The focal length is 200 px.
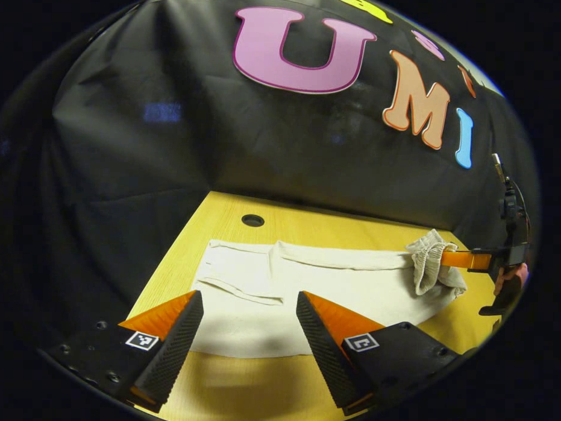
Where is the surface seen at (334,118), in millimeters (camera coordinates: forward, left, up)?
(397, -135, 244)

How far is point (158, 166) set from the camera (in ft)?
1.298

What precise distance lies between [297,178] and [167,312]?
45.6 centimetres

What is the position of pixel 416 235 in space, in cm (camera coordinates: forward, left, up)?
(58.1, -50.8, -9.9)

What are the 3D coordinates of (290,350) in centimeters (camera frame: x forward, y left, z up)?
(16.9, -2.0, -18.3)

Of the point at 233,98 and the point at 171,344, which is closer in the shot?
the point at 171,344

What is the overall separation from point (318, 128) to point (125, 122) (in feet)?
1.509

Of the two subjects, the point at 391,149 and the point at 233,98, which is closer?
the point at 233,98

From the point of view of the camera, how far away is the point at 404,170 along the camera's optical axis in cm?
49.3

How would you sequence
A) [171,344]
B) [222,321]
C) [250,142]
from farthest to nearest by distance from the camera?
1. [250,142]
2. [222,321]
3. [171,344]

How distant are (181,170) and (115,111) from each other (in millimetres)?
257

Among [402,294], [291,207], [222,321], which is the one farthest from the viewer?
[291,207]

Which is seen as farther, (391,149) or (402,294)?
(391,149)

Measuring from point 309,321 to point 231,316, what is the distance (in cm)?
13.4

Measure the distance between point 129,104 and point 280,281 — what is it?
21.10 inches

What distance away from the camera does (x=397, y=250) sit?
46.7 centimetres

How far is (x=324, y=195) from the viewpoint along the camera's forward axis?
0.537m

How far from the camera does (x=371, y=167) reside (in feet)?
1.589

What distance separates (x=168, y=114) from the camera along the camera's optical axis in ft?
1.117

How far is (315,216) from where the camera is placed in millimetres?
534

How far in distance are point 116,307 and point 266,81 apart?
0.893 meters

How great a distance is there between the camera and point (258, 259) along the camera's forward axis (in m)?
0.323

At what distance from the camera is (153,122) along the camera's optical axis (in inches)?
13.17
